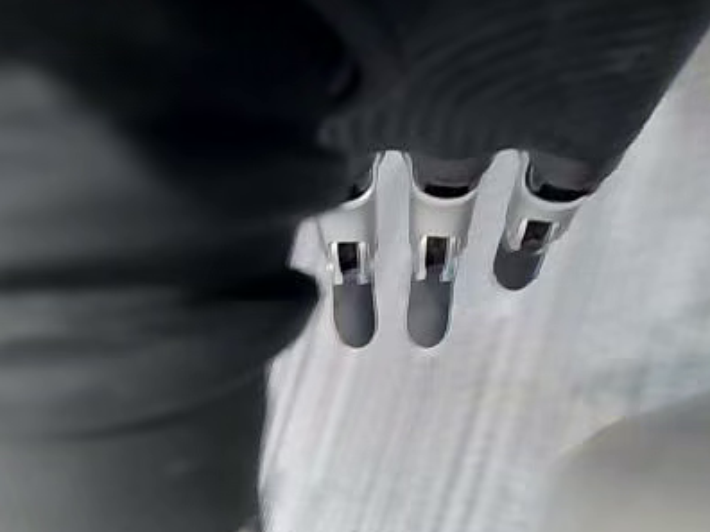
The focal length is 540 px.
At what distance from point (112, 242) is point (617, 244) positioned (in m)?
0.58

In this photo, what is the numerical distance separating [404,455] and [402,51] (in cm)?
61.5

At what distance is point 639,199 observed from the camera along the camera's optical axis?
54.9 centimetres

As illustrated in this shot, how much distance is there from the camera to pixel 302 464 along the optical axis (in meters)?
0.70

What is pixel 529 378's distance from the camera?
557 millimetres

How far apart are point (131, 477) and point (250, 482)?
0.01 meters

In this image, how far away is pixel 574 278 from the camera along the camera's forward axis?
1.845ft

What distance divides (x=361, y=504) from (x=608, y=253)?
0.41 metres

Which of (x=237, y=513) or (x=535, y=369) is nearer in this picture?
(x=237, y=513)

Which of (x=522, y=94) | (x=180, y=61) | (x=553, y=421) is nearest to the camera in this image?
(x=180, y=61)

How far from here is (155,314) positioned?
0.05 m

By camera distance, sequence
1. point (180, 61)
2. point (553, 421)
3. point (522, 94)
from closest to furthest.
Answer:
point (180, 61)
point (522, 94)
point (553, 421)

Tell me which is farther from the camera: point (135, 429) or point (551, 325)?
point (551, 325)

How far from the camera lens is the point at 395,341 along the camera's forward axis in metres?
0.67

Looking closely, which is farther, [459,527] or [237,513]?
[459,527]

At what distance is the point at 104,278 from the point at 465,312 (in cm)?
60.1

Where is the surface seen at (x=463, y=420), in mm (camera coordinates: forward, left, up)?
(586, -123, -175)

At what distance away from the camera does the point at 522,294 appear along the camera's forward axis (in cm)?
59.1

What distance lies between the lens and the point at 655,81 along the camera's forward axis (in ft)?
0.21

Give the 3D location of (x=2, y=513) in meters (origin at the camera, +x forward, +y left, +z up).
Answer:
(0.048, 0.032, -0.022)

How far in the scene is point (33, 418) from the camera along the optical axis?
46 mm

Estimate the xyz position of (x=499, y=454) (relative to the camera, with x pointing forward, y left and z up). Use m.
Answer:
(0.552, -0.156, -0.204)

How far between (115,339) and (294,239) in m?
0.02
